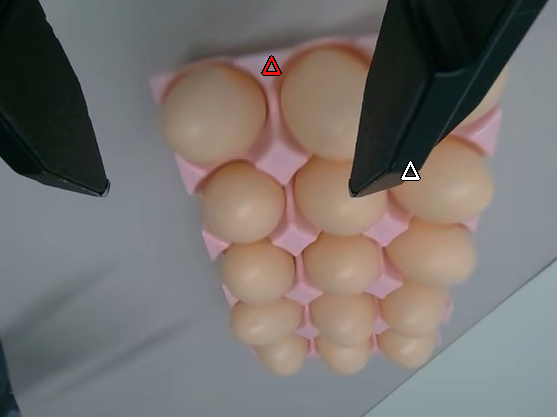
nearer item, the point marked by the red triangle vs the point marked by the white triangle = the point marked by the white triangle
